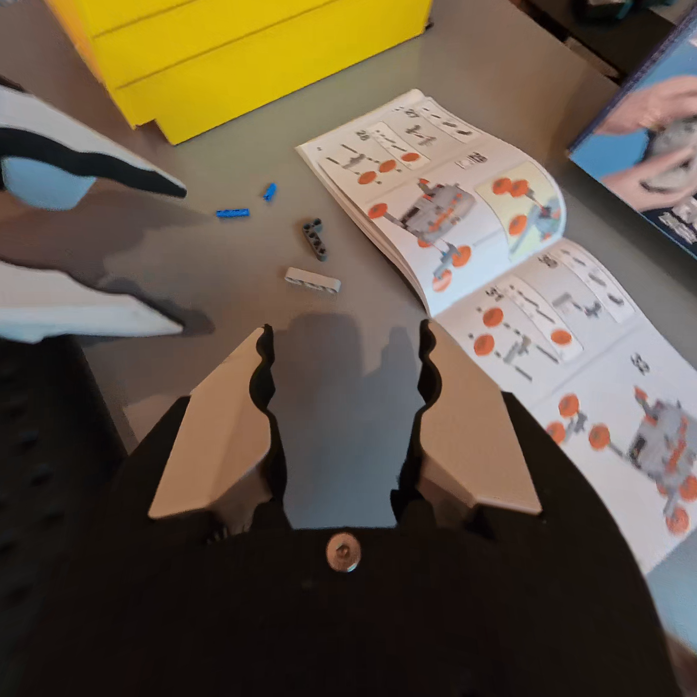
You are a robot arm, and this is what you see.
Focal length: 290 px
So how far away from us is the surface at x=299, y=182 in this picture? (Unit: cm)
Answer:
23.6
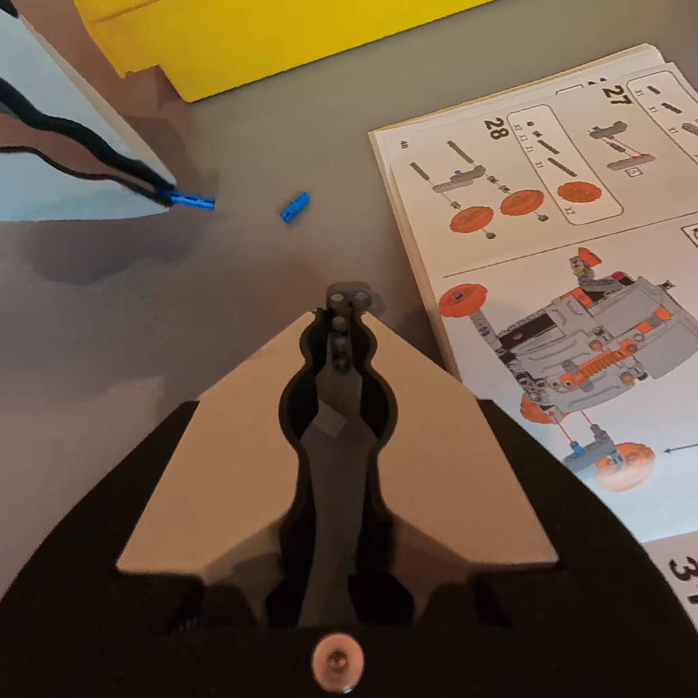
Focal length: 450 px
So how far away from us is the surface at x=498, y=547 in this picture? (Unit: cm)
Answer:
6.6
